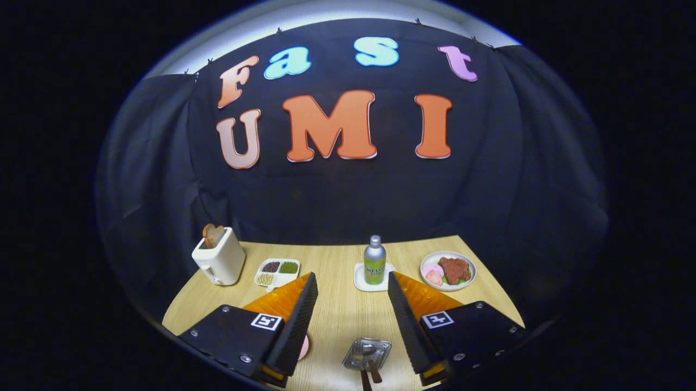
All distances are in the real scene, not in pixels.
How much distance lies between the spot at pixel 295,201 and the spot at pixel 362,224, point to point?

12.2 in

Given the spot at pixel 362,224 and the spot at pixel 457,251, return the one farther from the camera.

The spot at pixel 362,224

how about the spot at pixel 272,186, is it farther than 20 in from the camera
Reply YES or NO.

YES

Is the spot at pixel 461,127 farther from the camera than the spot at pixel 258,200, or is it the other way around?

The spot at pixel 258,200

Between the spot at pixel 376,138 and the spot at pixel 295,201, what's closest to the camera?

The spot at pixel 376,138

